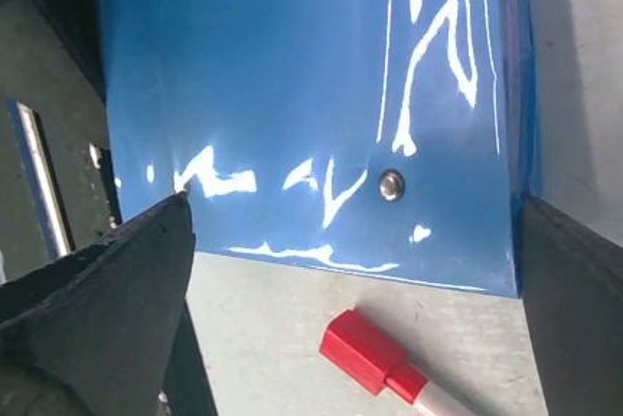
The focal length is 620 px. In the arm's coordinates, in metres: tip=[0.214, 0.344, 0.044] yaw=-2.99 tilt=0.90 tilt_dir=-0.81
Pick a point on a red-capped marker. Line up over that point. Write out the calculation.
Red-capped marker: pixel (359, 347)
Spot straight below the gripper: (386, 193)
Gap right in the image ≈ -0.015 m
Gap up in the image ≈ -0.053 m
Image right, in the arm's axes = (cos(yaw), sin(yaw)) = (cos(-2.99), sin(-2.99)) = (-0.989, -0.151)
Image up, in the arm's axes = (-sin(yaw), cos(yaw)) = (0.151, -0.989)
Move = gap right * image right + gap up * image up = -0.015 * (-0.989, -0.151) + (-0.053) * (0.151, -0.989) = (0.007, 0.055) m
Target = tip + move = (0.214, 0.344) + (0.007, 0.055) = (0.221, 0.399) m
Distance to move = sqrt(0.007^2 + 0.055^2) = 0.055 m
Lined up before moving (within 0.02 m)? 0.055 >= 0.02, so no
